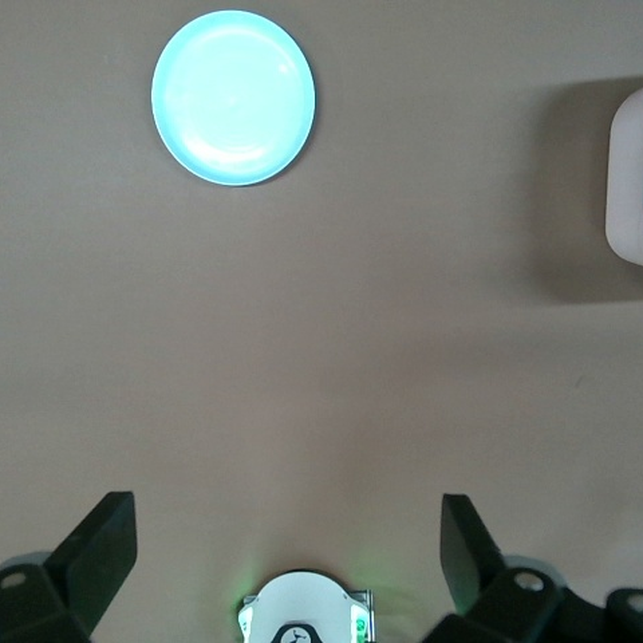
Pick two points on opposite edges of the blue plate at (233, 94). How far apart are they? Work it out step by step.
Physical span ≈ 18.4 cm
Edge pixels: (152, 98), (314, 98)
Apparent span = 314 - 152 = 162 px
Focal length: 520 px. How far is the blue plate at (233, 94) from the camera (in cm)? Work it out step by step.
Distance from the camera = focal length × physical span / apparent span = 520 × 18.4 / 162 = 59.1 cm
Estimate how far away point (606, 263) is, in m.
0.63
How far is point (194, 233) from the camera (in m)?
0.64
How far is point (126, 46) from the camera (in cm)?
58.8
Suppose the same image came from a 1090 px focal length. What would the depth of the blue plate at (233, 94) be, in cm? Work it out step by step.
Distance from the camera = focal length × physical span / apparent span = 1090 × 18.4 / 162 = 123.8 cm
